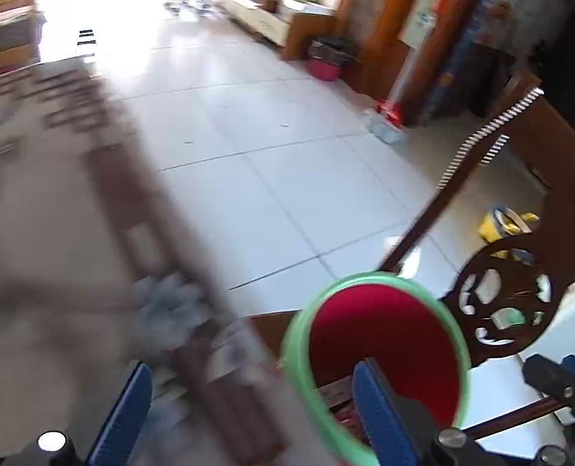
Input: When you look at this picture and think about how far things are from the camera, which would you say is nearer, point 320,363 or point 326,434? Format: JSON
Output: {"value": "point 326,434"}
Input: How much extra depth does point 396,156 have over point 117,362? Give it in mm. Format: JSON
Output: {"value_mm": 1741}
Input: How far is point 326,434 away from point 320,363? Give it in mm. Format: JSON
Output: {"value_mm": 243}
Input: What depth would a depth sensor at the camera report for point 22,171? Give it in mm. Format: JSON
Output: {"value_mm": 324}
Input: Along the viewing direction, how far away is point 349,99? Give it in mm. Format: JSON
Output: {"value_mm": 2273}
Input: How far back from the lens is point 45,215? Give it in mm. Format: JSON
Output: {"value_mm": 300}
